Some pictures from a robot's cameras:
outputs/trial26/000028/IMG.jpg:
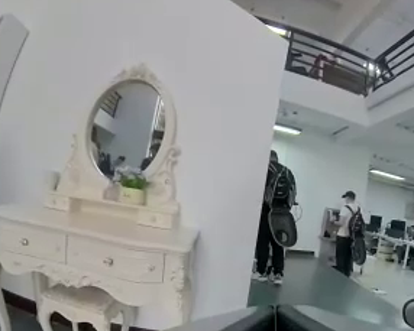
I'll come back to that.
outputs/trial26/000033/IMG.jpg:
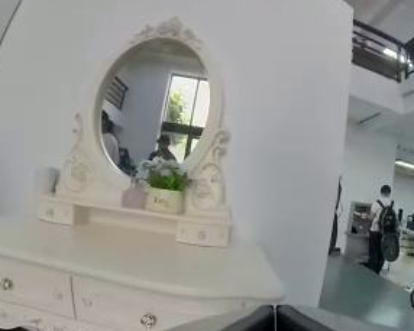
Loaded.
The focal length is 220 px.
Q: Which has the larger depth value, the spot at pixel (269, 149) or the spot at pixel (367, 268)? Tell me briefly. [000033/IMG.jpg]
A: The spot at pixel (367, 268), I'd say.
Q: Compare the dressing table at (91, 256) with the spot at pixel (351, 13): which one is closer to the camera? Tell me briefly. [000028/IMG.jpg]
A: The dressing table at (91, 256), I think.
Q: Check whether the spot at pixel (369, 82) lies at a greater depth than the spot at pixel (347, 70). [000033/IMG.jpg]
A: Yes.
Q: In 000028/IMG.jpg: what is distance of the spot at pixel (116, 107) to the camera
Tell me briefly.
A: 1.31 m.
